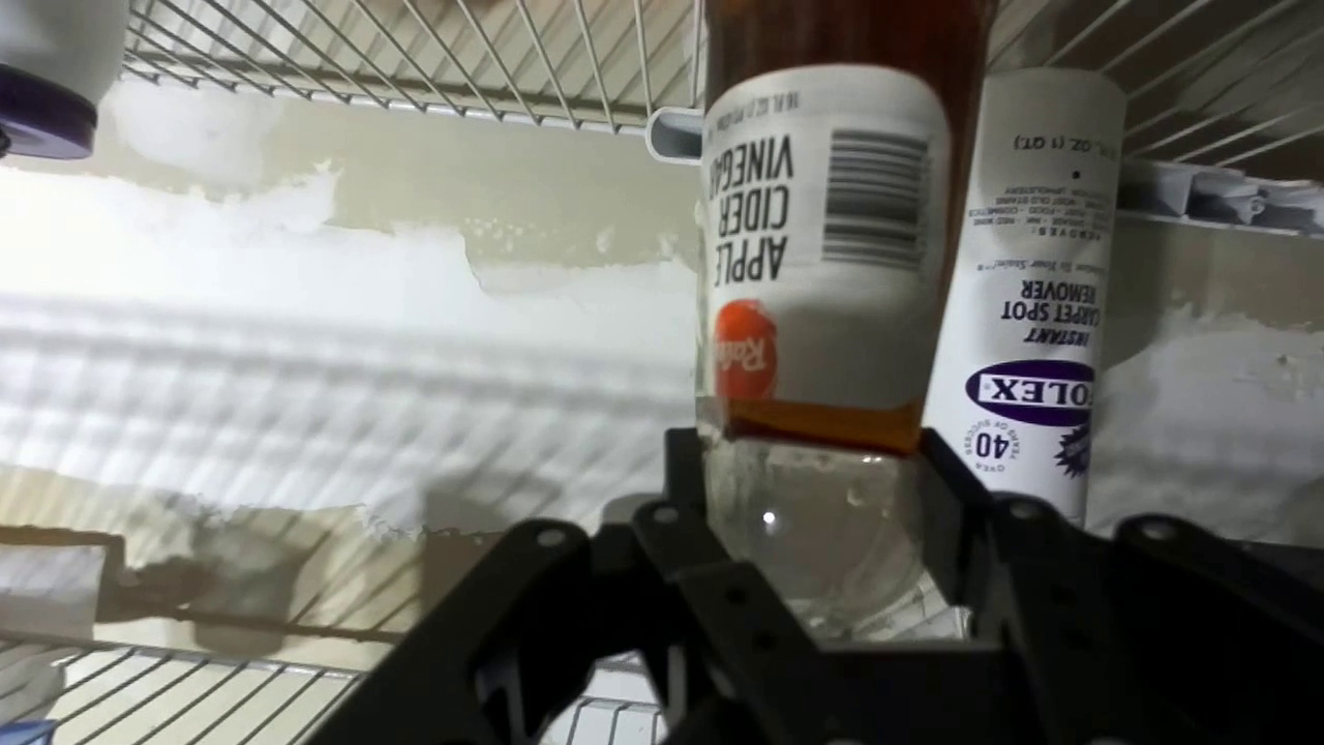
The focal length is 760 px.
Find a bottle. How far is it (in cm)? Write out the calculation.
Position in the image: (843, 76)
Edge pixels: (700, 311), (939, 318)
Size in pixels = sqrt((939 - 700)^2 + (318 - 311)^2) = 239 px
True size ≈ 4.6 cm
Distance from the camera = focal length * true size / size in pixels = 760 * 4.6 / 239 = 14.6 cm
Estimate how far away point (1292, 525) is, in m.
0.516
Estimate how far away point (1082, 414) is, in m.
0.319
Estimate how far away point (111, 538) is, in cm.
52.5
